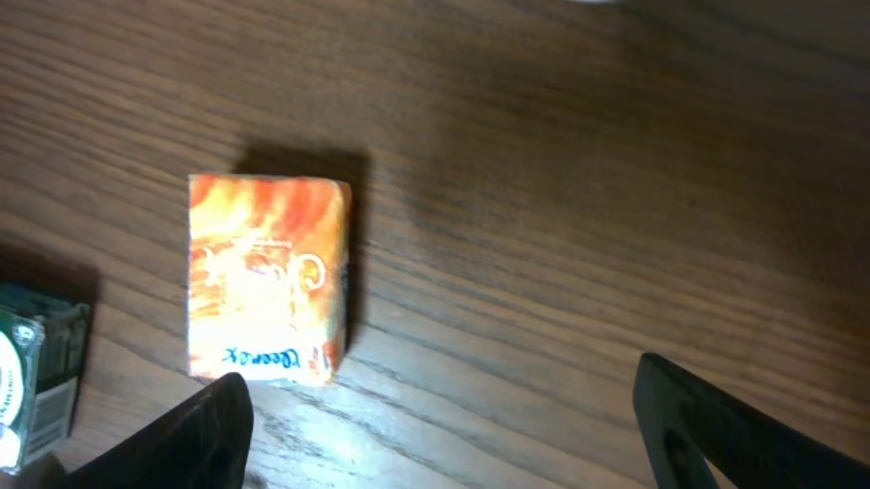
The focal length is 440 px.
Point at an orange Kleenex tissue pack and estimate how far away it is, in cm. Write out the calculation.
Location: (267, 219)
Edge pixels: (262, 379), (270, 177)
Apparent size = sqrt((270 - 262)^2 + (379 - 177)^2) = 202 px
Physical size ≈ 7.1 cm
Distance = focal length * physical size / apparent size = 440 * 7.1 / 202 = 15.5 cm
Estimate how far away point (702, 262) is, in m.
0.170
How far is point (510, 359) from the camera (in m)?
0.176
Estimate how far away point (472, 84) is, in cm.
16.9
